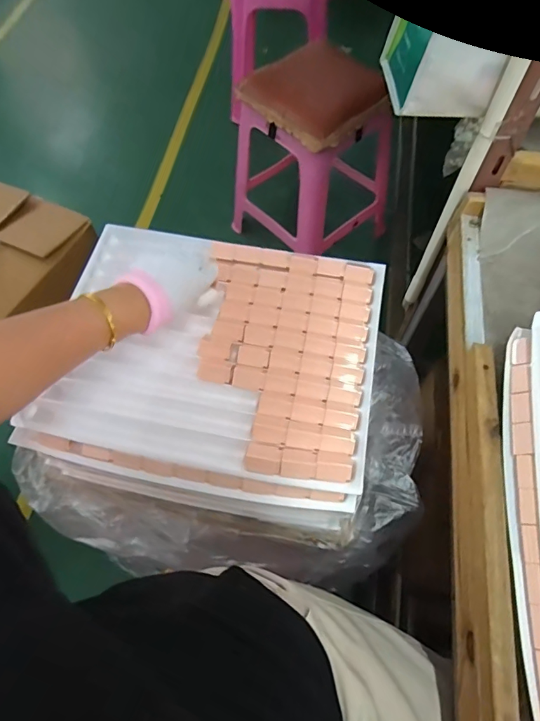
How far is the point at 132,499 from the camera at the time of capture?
622mm

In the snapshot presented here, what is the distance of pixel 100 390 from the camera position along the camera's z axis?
1.720 ft

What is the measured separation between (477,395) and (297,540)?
0.305 metres

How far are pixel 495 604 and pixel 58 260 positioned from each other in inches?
41.32

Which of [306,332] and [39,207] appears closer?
[306,332]

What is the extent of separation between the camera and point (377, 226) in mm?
1414

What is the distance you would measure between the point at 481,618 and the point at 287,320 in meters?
0.359

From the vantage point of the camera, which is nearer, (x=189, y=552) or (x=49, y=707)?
(x=49, y=707)

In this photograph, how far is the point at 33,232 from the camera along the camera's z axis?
3.777 feet

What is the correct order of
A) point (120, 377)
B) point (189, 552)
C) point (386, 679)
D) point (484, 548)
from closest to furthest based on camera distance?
1. point (484, 548)
2. point (386, 679)
3. point (120, 377)
4. point (189, 552)

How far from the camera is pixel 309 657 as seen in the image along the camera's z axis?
1.249 ft

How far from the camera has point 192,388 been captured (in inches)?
20.63

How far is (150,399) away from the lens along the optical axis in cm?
52.0

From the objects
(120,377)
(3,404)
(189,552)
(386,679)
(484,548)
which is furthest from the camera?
(189,552)

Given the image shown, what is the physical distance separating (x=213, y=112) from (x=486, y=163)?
1329 mm

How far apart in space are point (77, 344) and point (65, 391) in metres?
0.155

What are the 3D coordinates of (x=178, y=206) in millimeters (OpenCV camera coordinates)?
(-316, -528, 1522)

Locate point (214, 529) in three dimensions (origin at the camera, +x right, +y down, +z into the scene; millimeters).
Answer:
(-76, 231, 604)

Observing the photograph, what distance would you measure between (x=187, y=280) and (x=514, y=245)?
41.0 centimetres

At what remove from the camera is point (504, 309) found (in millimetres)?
516

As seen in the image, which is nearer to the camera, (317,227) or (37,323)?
(37,323)

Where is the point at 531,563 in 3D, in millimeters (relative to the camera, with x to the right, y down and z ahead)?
(215, 167, 364)

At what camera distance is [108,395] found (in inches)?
20.54
